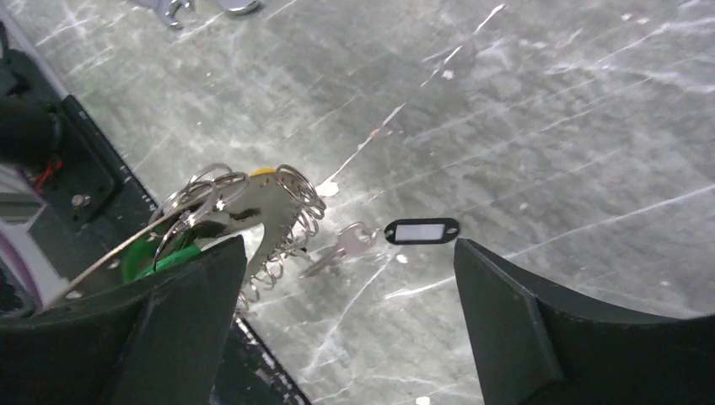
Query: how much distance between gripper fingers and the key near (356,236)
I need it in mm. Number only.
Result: 137
